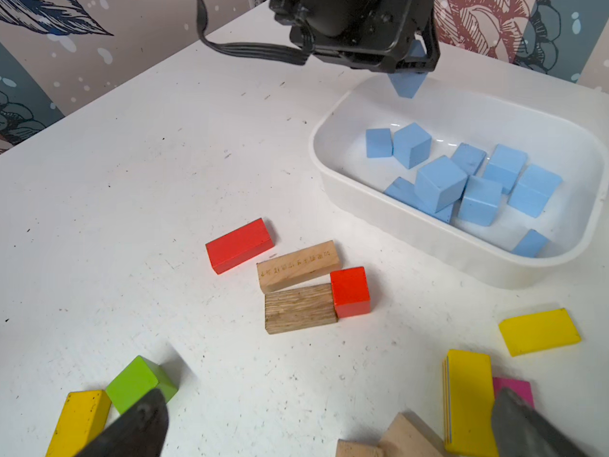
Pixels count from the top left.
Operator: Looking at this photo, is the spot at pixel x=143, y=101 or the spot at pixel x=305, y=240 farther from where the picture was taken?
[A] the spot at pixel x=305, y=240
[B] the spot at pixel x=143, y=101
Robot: [B] the spot at pixel x=143, y=101
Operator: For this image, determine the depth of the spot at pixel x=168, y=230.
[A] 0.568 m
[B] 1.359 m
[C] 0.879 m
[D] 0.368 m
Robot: [D] 0.368 m
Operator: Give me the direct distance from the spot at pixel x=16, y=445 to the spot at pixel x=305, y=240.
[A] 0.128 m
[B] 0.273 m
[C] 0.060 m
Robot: [B] 0.273 m
